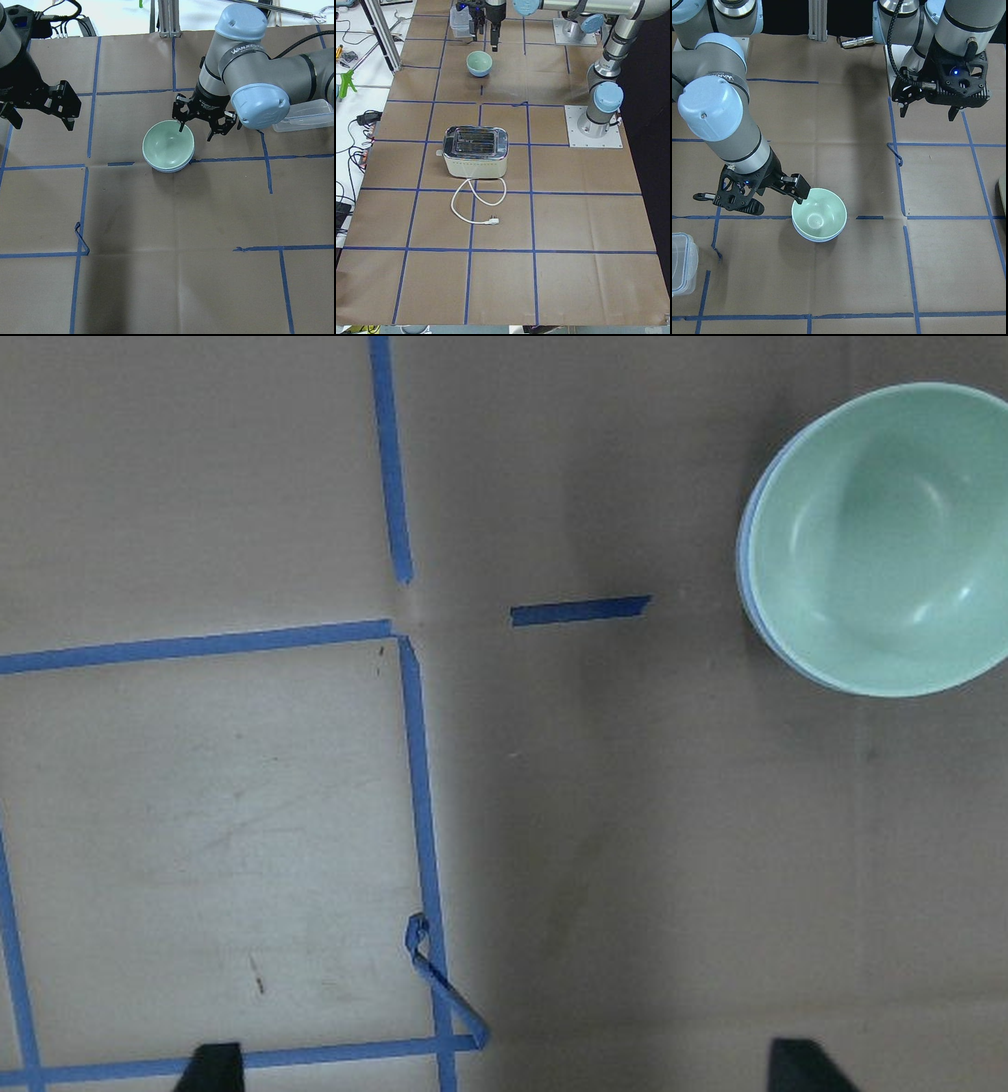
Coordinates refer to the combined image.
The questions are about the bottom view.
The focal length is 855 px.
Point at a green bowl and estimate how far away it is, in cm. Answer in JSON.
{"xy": [894, 536], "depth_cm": 43.3}
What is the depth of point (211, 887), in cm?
47.9
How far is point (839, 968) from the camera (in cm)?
48.3
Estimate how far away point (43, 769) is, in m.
0.47
